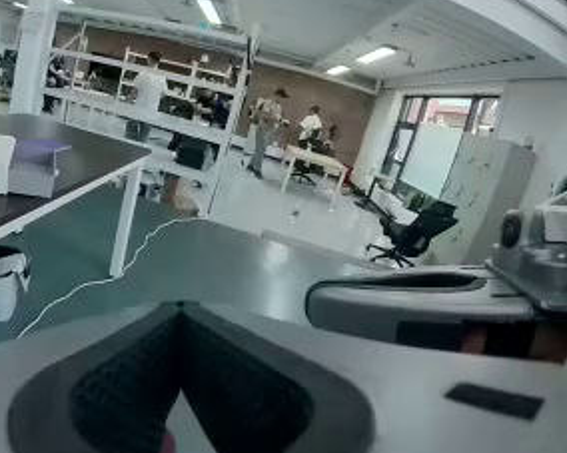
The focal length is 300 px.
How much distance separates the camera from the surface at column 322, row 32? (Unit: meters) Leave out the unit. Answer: 4.73
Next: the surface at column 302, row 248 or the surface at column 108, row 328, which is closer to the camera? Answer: surface at column 108, row 328
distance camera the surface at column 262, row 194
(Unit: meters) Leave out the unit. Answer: 4.77
